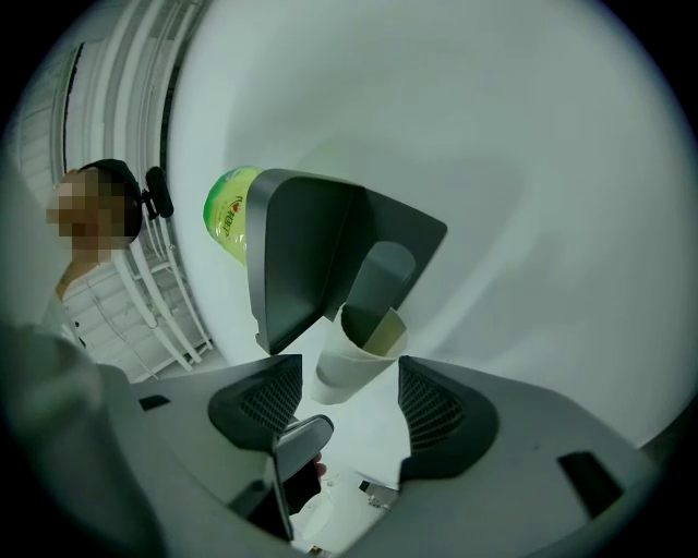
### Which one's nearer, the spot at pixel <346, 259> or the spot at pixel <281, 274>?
The spot at pixel <281, 274>

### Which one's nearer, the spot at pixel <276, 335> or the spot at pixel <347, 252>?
The spot at pixel <276, 335>

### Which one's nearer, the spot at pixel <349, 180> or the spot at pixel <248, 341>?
The spot at pixel <349, 180>

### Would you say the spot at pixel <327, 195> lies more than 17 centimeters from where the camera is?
No

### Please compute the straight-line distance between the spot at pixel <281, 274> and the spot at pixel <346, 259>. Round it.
8 centimeters

